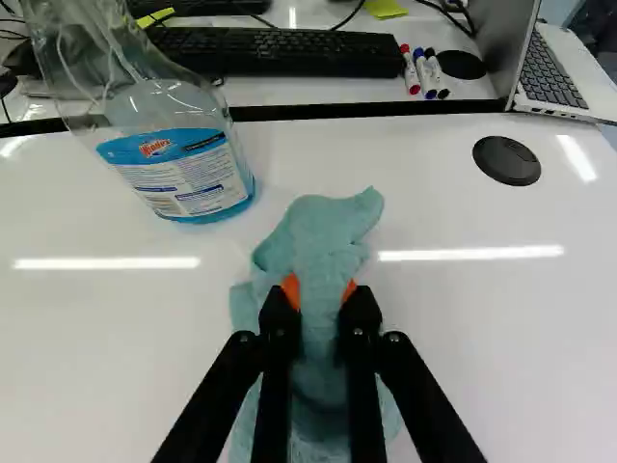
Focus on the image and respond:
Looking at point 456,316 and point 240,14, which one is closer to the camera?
point 456,316

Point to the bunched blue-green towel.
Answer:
(322, 232)

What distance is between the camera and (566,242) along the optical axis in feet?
0.846

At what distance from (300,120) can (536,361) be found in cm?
39.1

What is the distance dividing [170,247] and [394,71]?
0.419 metres

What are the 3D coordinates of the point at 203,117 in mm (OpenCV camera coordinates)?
(-85, -93, 174)

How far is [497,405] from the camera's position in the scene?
19.1cm

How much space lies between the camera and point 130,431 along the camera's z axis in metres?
0.176

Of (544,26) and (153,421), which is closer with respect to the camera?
(153,421)

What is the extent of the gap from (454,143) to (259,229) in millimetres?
295

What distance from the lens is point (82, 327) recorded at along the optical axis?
20.9 centimetres

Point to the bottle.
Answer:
(192, 184)

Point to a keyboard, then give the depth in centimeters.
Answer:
(281, 52), 35.9 centimeters

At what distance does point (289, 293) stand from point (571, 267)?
1.032 ft

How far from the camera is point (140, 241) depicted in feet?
0.817

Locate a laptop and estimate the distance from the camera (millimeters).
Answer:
(549, 72), 372 millimeters

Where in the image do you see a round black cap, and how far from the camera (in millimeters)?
[508, 160], 309 millimeters

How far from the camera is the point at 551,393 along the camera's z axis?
19.4 centimetres

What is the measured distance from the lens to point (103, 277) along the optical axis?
231 mm

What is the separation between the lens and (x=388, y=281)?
9.35 inches

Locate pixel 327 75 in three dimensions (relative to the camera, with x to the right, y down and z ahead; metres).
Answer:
(0.017, -0.271, 0.378)

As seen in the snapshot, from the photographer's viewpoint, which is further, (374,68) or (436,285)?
(374,68)
